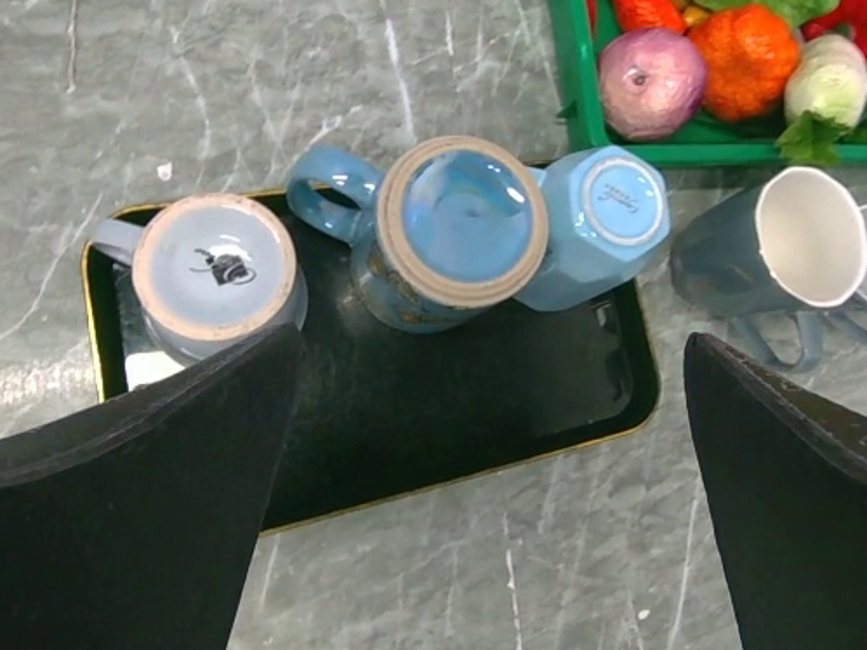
1. Suppose the robot picks up the grey-white cup near column 212, row 263, then the blue cup near column 780, row 245. Which way does its hand move between the picks, right or left?
right
2. If you faced the camera, which of your ears, right or left, would be nearer to the grey-white cup near column 212, row 263?
right
